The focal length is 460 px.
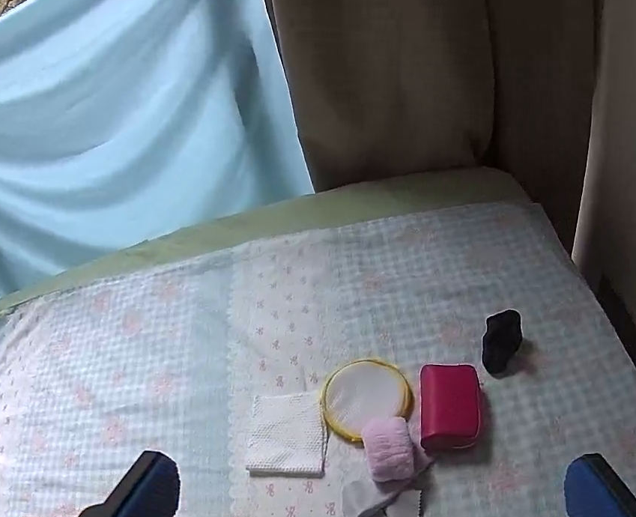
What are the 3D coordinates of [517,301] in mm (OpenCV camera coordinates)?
(280, 56, 603)

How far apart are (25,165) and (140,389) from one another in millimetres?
760

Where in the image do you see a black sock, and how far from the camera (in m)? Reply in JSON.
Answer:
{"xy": [501, 340], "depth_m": 0.527}

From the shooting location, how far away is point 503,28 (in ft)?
2.25

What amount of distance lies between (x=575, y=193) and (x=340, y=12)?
590 mm

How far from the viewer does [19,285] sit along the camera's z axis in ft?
4.15

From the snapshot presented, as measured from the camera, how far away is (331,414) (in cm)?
53.9

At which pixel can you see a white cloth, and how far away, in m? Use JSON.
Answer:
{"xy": [285, 432], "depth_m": 0.547}

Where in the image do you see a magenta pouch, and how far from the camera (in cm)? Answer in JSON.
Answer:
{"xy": [448, 407], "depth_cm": 47.7}

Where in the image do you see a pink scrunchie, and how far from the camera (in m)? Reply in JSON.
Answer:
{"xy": [389, 449], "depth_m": 0.449}

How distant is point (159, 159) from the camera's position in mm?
1064

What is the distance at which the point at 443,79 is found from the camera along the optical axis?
0.74m

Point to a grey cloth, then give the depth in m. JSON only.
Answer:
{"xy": [386, 513], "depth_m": 0.433}

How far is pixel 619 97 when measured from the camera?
0.63 m

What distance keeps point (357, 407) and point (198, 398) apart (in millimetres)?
238

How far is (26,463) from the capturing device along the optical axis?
604 mm

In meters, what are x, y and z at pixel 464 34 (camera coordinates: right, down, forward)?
(0.233, -0.389, 0.687)

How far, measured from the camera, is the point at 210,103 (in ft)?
3.26

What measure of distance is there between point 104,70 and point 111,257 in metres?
0.43

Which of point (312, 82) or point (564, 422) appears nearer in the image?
point (564, 422)

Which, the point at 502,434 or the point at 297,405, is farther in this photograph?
the point at 297,405

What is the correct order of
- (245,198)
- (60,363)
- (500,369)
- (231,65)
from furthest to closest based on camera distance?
(245,198) > (231,65) > (60,363) > (500,369)
